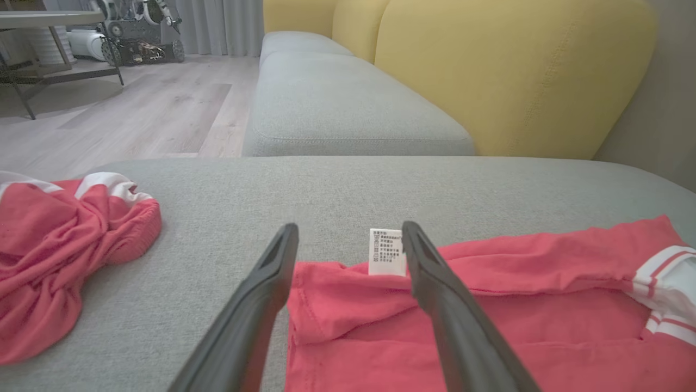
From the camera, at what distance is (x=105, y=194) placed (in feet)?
0.737

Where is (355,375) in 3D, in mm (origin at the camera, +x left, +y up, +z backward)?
(-4, -100, -156)

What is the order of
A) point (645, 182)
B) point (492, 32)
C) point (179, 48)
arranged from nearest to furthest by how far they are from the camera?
point (645, 182) → point (492, 32) → point (179, 48)

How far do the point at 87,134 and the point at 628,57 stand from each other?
6.394 feet

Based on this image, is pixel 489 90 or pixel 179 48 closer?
pixel 489 90

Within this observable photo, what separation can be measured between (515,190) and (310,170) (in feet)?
0.916

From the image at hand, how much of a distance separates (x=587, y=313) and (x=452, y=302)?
218 millimetres

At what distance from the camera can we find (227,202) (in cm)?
28.8

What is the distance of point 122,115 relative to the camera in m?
1.411

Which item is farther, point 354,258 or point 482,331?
point 354,258

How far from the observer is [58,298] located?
6.46 inches

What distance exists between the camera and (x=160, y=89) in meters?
1.850

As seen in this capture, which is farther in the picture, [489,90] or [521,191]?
[489,90]

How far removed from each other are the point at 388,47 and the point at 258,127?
0.996 meters

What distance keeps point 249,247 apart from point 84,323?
121mm

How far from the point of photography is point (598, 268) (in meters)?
0.213

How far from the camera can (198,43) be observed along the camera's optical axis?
9.852 ft

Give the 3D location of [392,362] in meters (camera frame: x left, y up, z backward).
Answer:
(-0.027, -0.096, -0.162)

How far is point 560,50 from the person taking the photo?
516 mm

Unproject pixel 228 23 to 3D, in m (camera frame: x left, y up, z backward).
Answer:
(1.385, 2.115, -2.975)

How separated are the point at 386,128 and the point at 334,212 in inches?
15.24

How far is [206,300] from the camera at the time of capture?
19.3 centimetres

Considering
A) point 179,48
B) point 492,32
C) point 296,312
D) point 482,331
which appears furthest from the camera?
point 179,48
